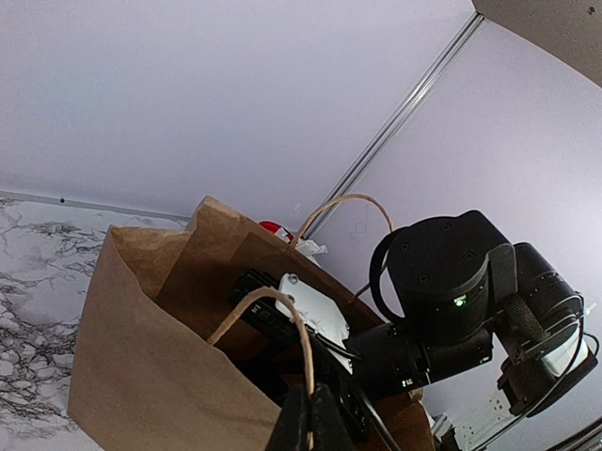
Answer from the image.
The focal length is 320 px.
Question: camera to pixel 179,357 longer than camera to pixel 187,205? Reply YES or NO.
Answer: NO

Question: distance camera pixel 423,18
No need to be exact.
Answer: 27 inches

Question: Range to pixel 412,204? No need to be exact.
Answer: 34 inches

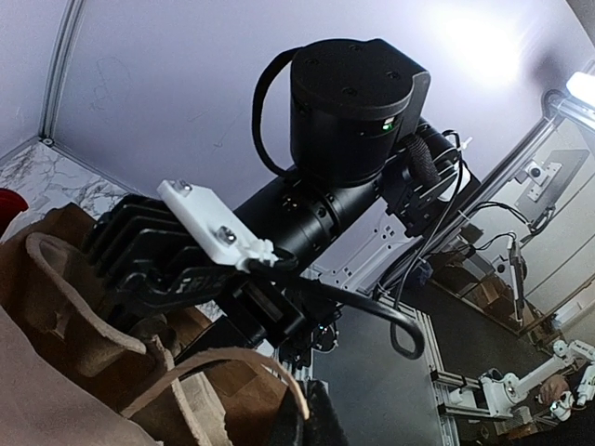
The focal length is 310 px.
Question: camera to pixel 271,150 longer than camera to pixel 422,280? Reply YES or NO.
Answer: NO

Question: distance camera pixel 97,360
No need to be exact.
Answer: 5 inches

Question: Range to pixel 431,135? No need to be exact.
Answer: 8 inches

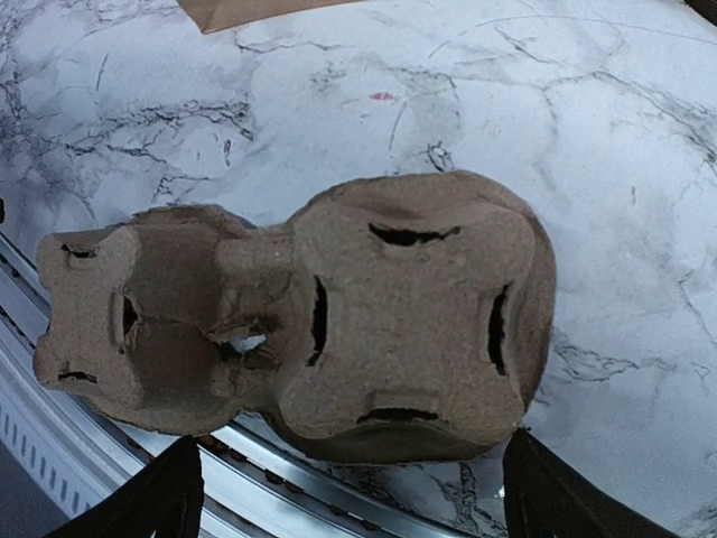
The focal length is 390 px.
Question: camera to pixel 65,349 longer than camera to pixel 533,522? Reply YES or NO.
Answer: YES

Question: distance camera pixel 56,491
No need to be exact.
Answer: 6 inches

Question: Range to pixel 335,165? No need to be exact.
Answer: 6 inches

